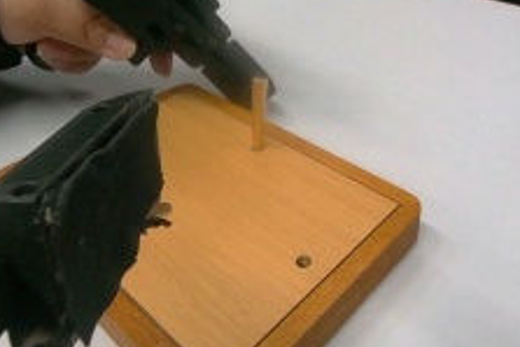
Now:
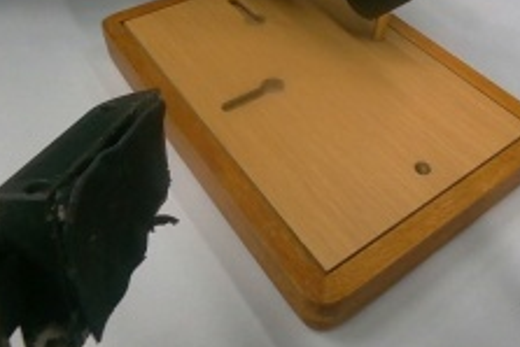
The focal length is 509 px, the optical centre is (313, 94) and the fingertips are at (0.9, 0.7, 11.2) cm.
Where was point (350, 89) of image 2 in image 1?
[234, 200]
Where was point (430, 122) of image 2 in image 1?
[308, 216]
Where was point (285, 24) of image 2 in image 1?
[173, 149]
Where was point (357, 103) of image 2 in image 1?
[241, 212]
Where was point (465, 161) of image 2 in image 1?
[341, 247]
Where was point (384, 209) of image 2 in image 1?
[270, 308]
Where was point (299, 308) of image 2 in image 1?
out of view
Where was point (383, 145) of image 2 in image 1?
[266, 247]
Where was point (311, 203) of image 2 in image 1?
[200, 317]
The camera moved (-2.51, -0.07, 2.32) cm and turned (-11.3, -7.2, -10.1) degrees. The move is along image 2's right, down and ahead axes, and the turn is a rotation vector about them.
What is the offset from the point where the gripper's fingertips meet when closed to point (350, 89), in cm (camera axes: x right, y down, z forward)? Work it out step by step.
Same point in image 1: (234, 200)
Lens distortion: small
With the camera's turn undone = (234, 200) rotated by (11.3, 7.2, 10.1) degrees = (291, 88)
Shift in x = 291 − 350 = -59 px
Pixels from centre = 291 − 313 = -22 px
Depth = (focal length × move right − pixels from centre × move ahead) / shift = (509 × (-2.51) − (-22) × 2.32) / (-59) = (-1277.59 − (-51.04)) / (-59) = -1226.55 / (-59) = 20.8 cm
Right of the camera = (x − centre x) × depth / focal length = (350 − 313) × 20.8 / 509 = 1.5 cm
Down from the camera = (y − centre y) × depth / focal length = (89 − 94) × 20.8 / 509 = -0.2 cm
From the fingertips = (right, down, depth) − fingertips = (1.5, -0.2, 20.8) − (0.9, 0.7, 11.2) = (0.6, -0.9, 9.6) cm
Would the fingertips close on that exact spot? no
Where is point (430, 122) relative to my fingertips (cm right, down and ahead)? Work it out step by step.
Same point in image 1: (308, 216)
Lens distortion: small
With the camera's turn undone = (308, 216) rotated by (11.3, 7.2, 10.1) degrees = (359, 117)
Shift in x = 359 − 430 = -71 px
Pixels from centre = 359 − 313 = 46 px
Depth = (focal length × move right − pixels from centre × move ahead) / shift = (509 × (-2.51) − 46 × 2.32) / (-71) = (-1277.59 − 106.72) / (-71) = -1384.31 / (-71) = 19.5 cm
Right of the camera = (x − centre x) × depth / focal length = (430 − 313) × 19.5 / 509 = 4.5 cm
Down from the camera = (y − centre y) × depth / focal length = (122 − 94) × 19.5 / 509 = 1.1 cm
From the fingertips = (right, down, depth) − fingertips = (4.5, 1.1, 19.5) − (0.9, 0.7, 11.2) = (3.6, 0.4, 8.3) cm
Would the fingertips close on that exact spot? no
